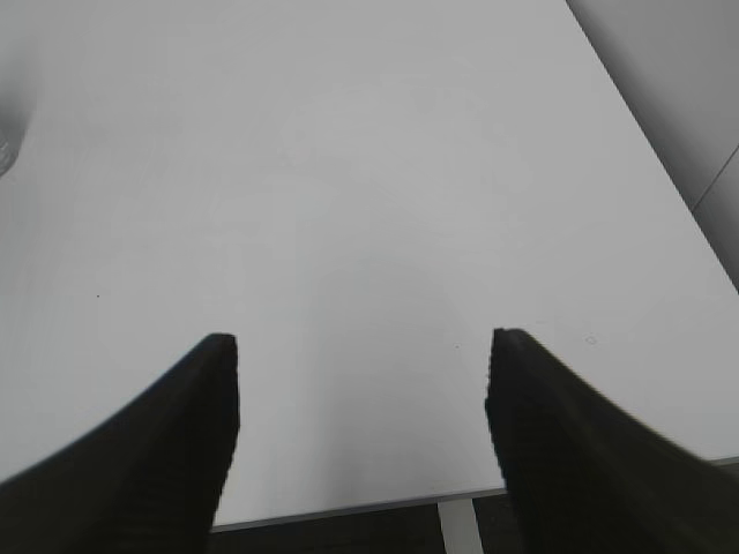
<question>What's the range from the camera to the spot at pixel (x=624, y=403)?</question>
<answer>Roughly 35.9 cm</answer>
<question>From the camera's viewpoint, is the spot at pixel (x=479, y=163) closer in than the spot at pixel (x=17, y=454)?</question>
<answer>Nope</answer>
<question>quick check: the spot at pixel (x=184, y=241) or the spot at pixel (x=418, y=457) closer to cam?</question>
<answer>The spot at pixel (x=418, y=457)</answer>
<question>From where this photo was taken, how far away is the spot at pixel (x=25, y=177)?</question>
<answer>Roughly 46.0 cm</answer>
<question>depth of the spot at pixel (x=711, y=117)</question>
<answer>Roughly 45.3 cm</answer>
<question>What is the direct line distance between the spot at pixel (x=418, y=457) and the spot at pixel (x=479, y=163)?</question>
<answer>Roughly 25.5 cm</answer>
